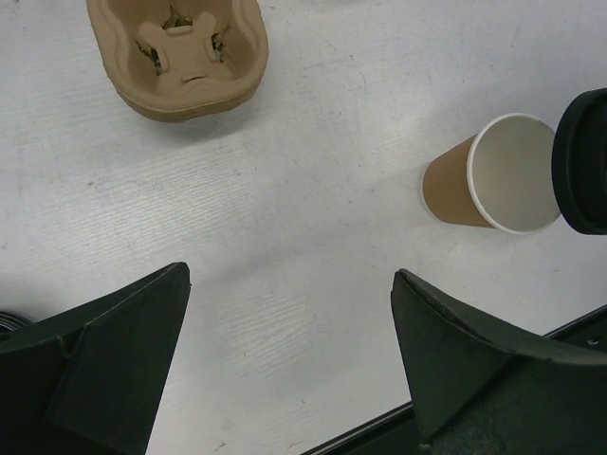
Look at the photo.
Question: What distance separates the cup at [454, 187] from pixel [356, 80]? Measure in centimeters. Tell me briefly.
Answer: The segment joining the cup at [454, 187] and pixel [356, 80] has a length of 13.7 cm.

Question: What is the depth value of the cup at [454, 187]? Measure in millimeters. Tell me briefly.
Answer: Measured from the camera, the cup at [454, 187] is 275 mm away.

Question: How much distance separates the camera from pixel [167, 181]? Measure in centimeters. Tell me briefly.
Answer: Along the camera's viewing axis, pixel [167, 181] is 29.7 cm out.

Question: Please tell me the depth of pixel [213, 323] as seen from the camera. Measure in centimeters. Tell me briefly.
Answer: The camera is separated from pixel [213, 323] by 30.3 cm.

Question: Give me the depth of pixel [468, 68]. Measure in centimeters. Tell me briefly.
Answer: The distance between the lens and pixel [468, 68] is 36.3 cm.

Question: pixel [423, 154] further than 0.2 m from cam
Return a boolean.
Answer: true

